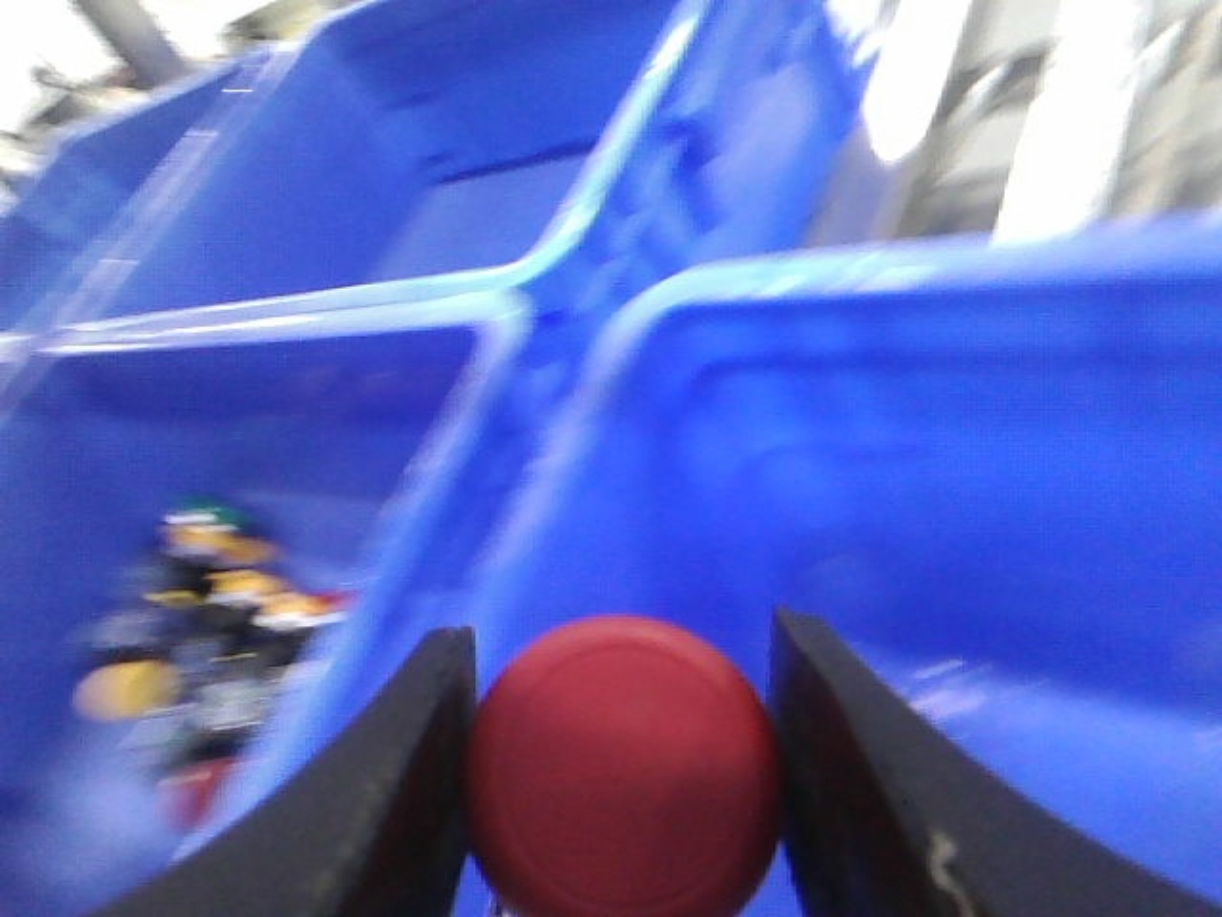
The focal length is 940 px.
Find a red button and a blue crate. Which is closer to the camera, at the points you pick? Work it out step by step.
Red button: at (625, 763), depth ≈ 10.5 cm
Blue crate: at (333, 425), depth ≈ 49.6 cm
Depths: 10.5 < 49.6
Closer to the camera: red button
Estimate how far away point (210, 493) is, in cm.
65.3
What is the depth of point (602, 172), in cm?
38.1
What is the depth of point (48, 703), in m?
0.603
